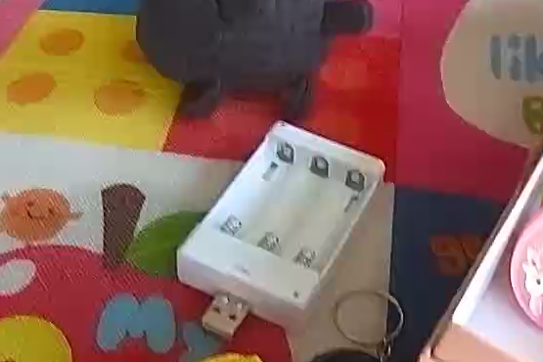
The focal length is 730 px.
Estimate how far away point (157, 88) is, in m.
0.321
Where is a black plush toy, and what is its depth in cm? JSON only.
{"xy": [235, 12], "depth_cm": 27.4}
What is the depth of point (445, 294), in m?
0.263
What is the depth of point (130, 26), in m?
0.353
